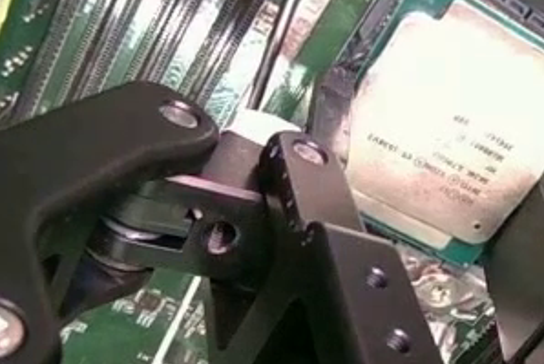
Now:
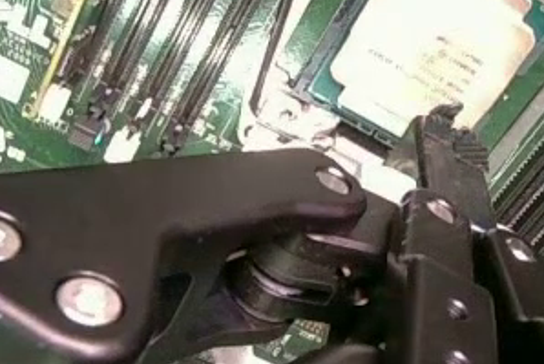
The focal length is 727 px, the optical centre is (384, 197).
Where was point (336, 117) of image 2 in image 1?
hidden
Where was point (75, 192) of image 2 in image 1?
on the gripper
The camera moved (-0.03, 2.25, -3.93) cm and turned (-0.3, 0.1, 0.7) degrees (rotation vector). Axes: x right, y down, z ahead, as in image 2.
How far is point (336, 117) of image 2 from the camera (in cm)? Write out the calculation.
Match in image 1: hidden, so can't triangulate
Depth ≈ 19.8 cm
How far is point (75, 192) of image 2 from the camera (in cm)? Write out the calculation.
Match in image 1: it moves with the camera, so can't triangulate
Depth ≈ 8.4 cm
